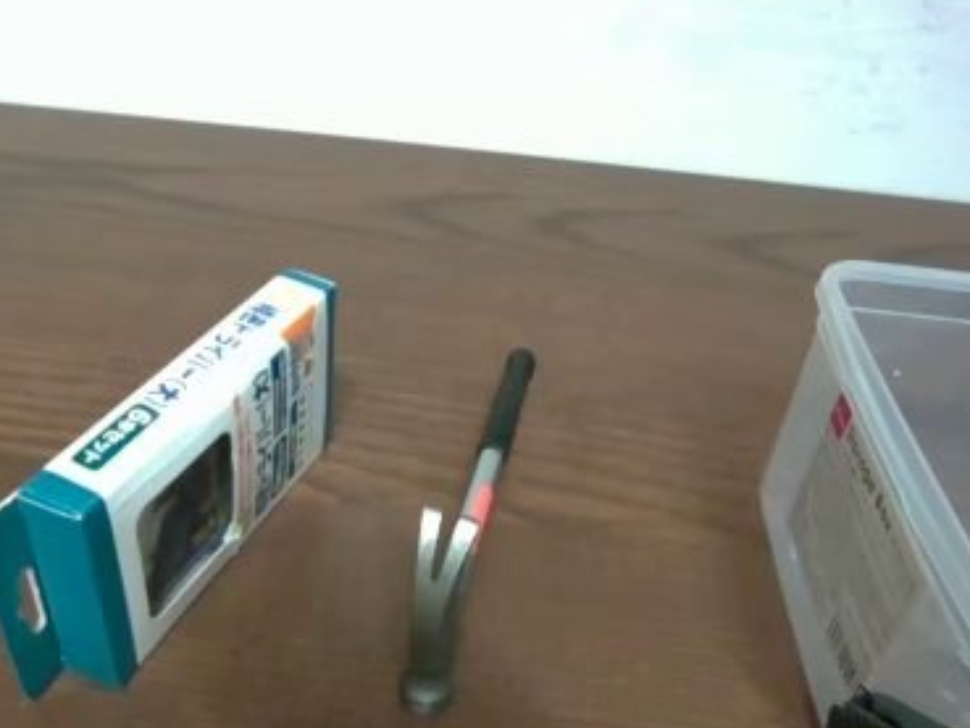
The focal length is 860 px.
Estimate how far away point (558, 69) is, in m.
0.553
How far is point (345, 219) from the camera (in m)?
0.506
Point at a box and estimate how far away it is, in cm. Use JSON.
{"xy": [101, 547], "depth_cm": 22.4}
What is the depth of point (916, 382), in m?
0.303
